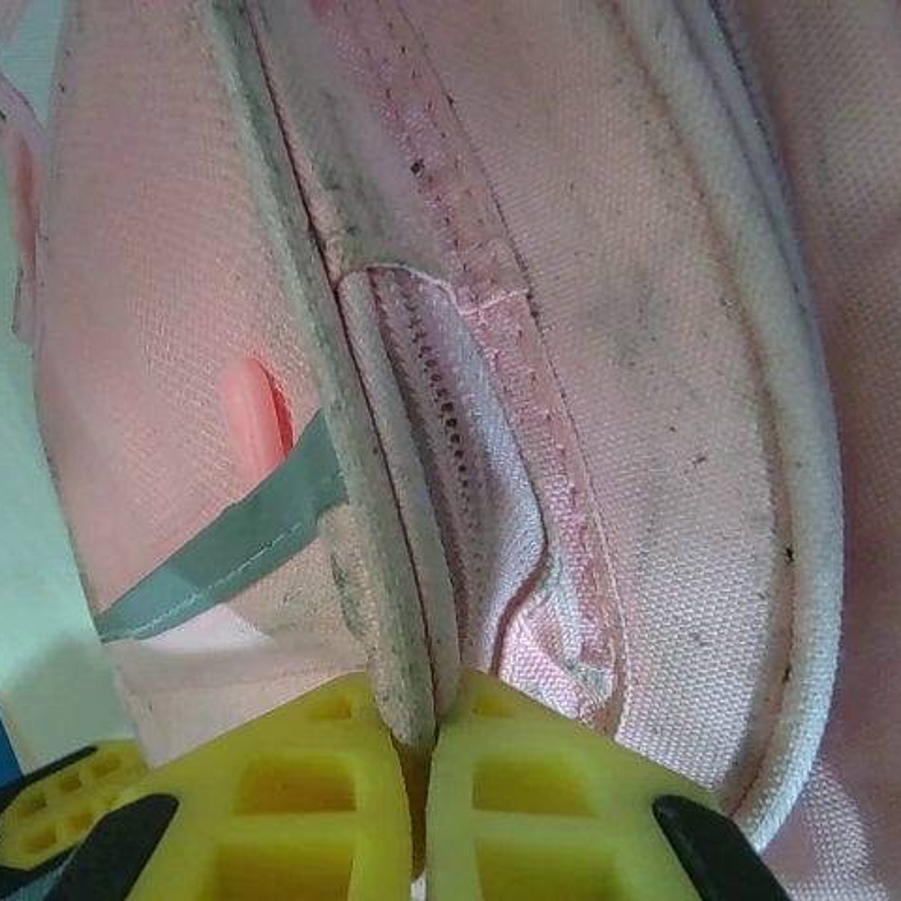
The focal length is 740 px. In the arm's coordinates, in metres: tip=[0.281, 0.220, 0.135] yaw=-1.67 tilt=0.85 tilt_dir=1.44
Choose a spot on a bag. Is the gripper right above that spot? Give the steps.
Bag: pixel (395, 374)
Where the gripper would land: (415, 714)
Gap right in the picture ≈ -0.005 m
Gap up in the picture ≈ 0.045 m
Picture right, in the arm's axes = (cos(yaw), sin(yaw)) = (cos(-1.67), sin(-1.67)) = (-0.099, -0.995)
Picture up, in the arm's axes = (-sin(yaw), cos(yaw)) = (0.995, -0.099)
Move = gap right · picture right + gap up · picture up = -0.005 · (-0.099, -0.995) + 0.045 · (0.995, -0.099) = (0.045, 0.001) m
New position = tip + move = (0.281, 0.220) + (0.045, 0.001) = (0.326, 0.221) m
Length of the move = √(0.045² + 0.001²) = 0.045 m
Lined up (within 0.02 m)? 0.045 ≥ 0.02, so no
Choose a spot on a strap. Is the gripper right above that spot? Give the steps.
Strap: pixel (256, 534)
Where the gripper would land: (415, 714)
Gap right in the picture ≈ -0.035 m
Gap up in the picture ≈ 0.012 m
Picture right, in the arm's axes = (cos(yaw), sin(yaw)) = (cos(-1.67), sin(-1.67)) = (-0.099, -0.995)
Picture up, in the arm's axes = (-sin(yaw), cos(yaw)) = (0.995, -0.099)
Move = gap right · picture right + gap up · picture up = -0.035 · (-0.099, -0.995) + 0.012 · (0.995, -0.099) = (0.015, 0.034) m
New position = tip + move = (0.281, 0.220) + (0.015, 0.034) = (0.296, 0.254) m
Length of the move = √(0.015² + 0.034²) = 0.037 m
Lined up (within 0.02 m)? 0.037 ≥ 0.02, so no
